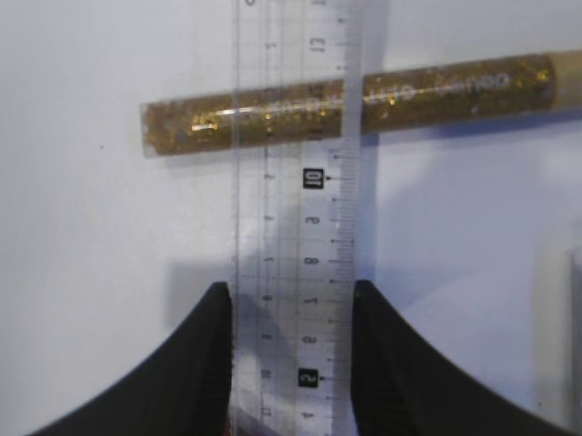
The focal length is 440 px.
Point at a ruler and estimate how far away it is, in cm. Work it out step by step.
Pixel: (296, 190)
Endpoints: (234, 217), (356, 218)
Span in the image = sqrt((356 - 234)^2 + (218 - 217)^2) = 122 px
Physical span: about 3.2 cm
Depth = focal length * physical span / span in the image = 440 * 3.2 / 122 = 11.5 cm
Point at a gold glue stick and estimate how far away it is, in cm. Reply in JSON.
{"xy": [530, 84], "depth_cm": 10.0}
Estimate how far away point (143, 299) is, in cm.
13.2
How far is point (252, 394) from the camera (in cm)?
12.0
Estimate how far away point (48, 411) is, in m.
0.141
